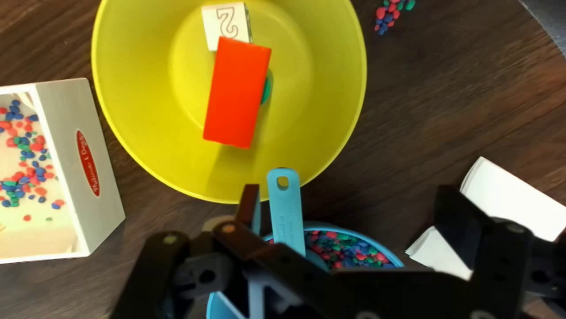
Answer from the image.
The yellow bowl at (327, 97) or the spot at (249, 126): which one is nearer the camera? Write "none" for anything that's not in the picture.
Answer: the spot at (249, 126)
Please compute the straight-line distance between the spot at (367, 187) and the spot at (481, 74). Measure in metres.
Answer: 0.136 m
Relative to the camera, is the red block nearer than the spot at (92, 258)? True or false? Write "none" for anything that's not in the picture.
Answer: true
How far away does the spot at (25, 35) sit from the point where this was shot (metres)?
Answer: 0.264 m
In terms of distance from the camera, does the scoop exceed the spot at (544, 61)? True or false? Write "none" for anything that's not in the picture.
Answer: false
